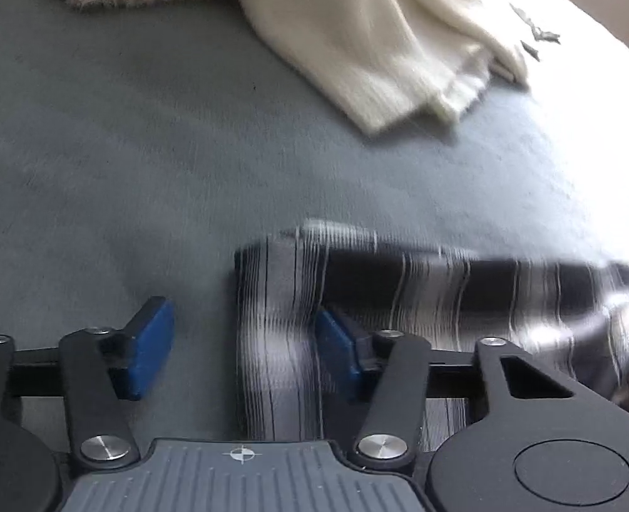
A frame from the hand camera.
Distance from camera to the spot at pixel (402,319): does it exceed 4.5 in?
yep

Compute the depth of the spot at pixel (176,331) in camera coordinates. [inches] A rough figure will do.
6

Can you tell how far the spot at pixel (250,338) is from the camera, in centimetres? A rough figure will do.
15

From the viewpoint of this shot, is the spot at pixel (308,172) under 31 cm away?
yep

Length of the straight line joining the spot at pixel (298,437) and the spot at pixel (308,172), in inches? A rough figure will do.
5

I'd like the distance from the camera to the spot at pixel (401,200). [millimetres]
227

